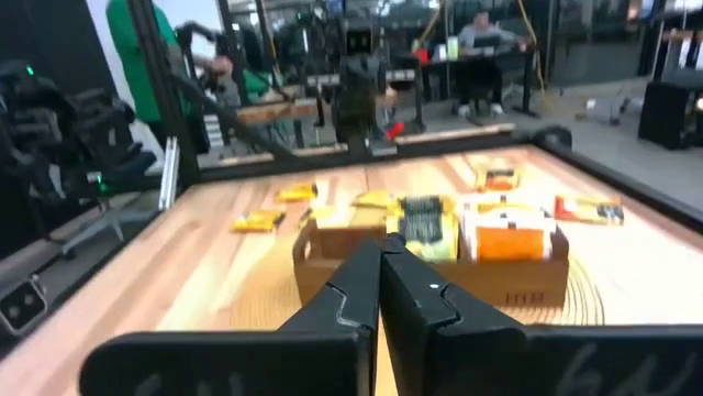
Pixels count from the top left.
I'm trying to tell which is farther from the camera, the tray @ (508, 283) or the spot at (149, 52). The spot at (149, 52) is farther.
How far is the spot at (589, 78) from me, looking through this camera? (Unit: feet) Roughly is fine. 14 ft from the camera.
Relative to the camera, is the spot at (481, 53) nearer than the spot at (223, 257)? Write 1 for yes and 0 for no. 0
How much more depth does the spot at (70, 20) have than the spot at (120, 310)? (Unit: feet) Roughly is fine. By about 8 ft.
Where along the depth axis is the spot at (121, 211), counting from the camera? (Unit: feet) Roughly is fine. Approximately 9 ft.
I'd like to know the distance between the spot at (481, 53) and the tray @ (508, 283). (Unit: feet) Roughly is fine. Estimated: 13 ft.
